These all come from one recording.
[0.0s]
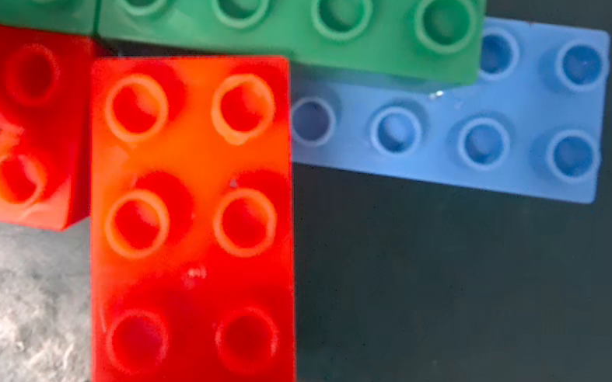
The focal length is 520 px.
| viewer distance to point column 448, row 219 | 13.8 cm |
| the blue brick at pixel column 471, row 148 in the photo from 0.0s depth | 11.3 cm |
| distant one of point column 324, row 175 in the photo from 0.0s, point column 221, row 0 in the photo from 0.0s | point column 324, row 175 in the photo from 0.0s |
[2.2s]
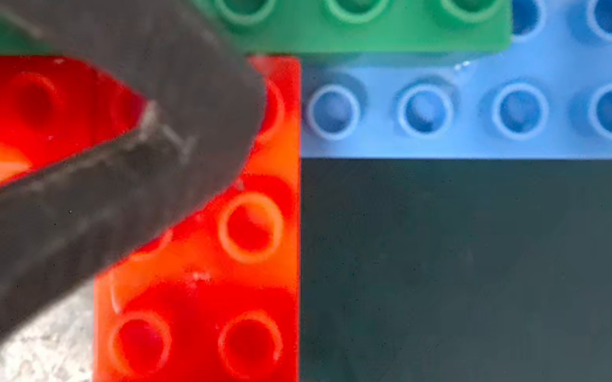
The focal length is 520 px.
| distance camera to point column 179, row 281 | 8.5 cm |
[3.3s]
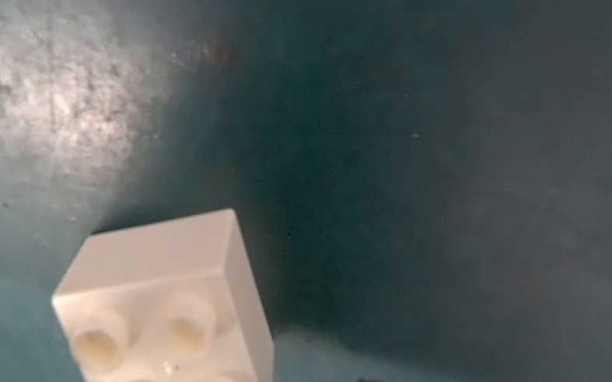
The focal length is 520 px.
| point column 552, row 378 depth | 12.3 cm |
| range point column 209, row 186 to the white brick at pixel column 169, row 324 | 2.5 cm |
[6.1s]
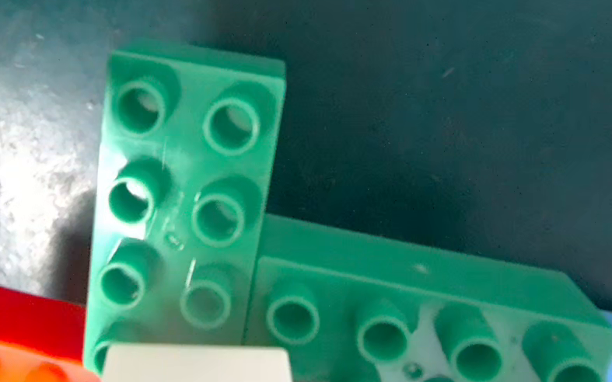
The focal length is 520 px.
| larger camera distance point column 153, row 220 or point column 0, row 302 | point column 0, row 302 |
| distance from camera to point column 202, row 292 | 9.9 cm |
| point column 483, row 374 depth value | 11.5 cm |
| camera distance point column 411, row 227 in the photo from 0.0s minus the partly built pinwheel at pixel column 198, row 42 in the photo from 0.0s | 5.0 cm |
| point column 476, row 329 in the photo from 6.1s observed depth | 11.2 cm |
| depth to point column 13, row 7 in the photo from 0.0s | 8.0 cm |
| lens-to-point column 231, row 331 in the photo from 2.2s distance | 8.6 cm |
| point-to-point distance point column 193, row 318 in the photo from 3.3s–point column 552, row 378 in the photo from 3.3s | 7.4 cm |
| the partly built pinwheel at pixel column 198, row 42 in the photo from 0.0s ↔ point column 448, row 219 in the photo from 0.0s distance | 7.7 cm |
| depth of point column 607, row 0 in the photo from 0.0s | 14.2 cm |
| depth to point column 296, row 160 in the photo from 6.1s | 14.3 cm |
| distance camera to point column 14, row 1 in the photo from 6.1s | 12.3 cm |
